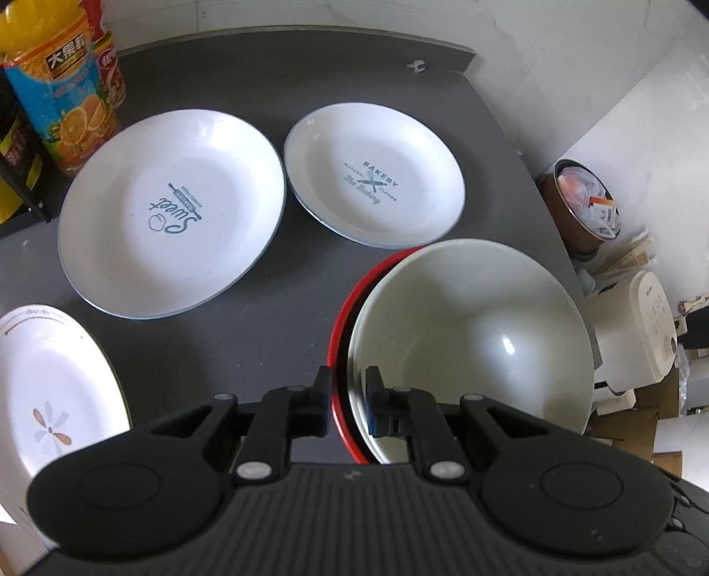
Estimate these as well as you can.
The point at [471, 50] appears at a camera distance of 397 mm.
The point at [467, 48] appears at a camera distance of 394 mm.
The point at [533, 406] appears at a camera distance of 181 mm.
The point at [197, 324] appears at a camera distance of 234 mm.
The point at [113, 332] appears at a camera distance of 213 mm.
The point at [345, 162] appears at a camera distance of 304 mm.
